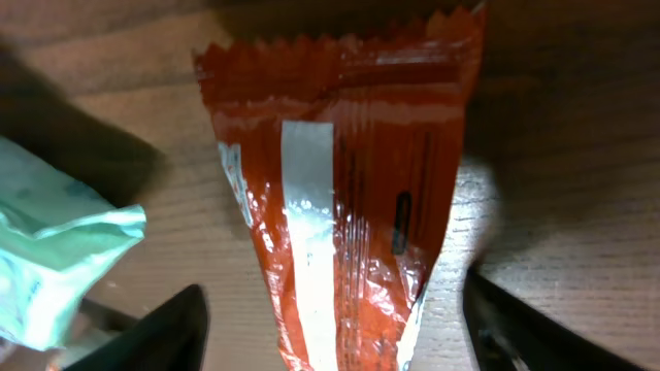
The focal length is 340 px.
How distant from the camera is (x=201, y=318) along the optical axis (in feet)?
0.309

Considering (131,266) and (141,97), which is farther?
(131,266)

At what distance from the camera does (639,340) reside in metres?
0.090

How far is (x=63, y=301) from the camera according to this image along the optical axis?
10.7cm

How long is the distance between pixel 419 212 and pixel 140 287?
12.9 cm

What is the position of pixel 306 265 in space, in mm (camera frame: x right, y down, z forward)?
(-4, 17, 71)

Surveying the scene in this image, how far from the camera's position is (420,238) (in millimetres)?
63

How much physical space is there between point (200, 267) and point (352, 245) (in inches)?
3.04

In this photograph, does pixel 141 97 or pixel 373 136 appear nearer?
pixel 373 136

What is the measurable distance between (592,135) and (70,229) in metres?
0.122

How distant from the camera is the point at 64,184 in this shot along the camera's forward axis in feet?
0.318

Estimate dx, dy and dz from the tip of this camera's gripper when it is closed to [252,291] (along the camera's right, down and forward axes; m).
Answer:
(-0.027, 0.004, 0.027)

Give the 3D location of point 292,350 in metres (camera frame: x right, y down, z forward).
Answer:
(-0.010, 0.046, 0.093)

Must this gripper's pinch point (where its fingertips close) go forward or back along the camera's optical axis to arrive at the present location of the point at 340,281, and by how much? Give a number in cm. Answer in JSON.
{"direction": "back", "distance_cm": 2.3}

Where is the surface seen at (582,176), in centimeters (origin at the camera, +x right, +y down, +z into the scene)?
(5.4, -0.2, 7.0)

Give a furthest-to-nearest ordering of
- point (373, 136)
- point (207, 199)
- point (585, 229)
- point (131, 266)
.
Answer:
point (131, 266) → point (207, 199) → point (585, 229) → point (373, 136)

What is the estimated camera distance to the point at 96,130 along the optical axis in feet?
0.314

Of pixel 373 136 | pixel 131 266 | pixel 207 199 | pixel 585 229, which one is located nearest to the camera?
pixel 373 136

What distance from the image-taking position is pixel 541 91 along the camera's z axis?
2.47 inches

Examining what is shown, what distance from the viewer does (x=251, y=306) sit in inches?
5.00

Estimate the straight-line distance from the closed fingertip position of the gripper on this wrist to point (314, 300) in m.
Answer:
0.020

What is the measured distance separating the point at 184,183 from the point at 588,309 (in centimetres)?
11.8

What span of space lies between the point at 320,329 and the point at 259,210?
0.037m

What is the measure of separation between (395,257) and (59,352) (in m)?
0.173

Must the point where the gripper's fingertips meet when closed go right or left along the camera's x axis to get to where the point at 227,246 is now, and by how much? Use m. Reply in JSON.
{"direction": "left", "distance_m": 0.033}

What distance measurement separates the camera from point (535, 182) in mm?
73
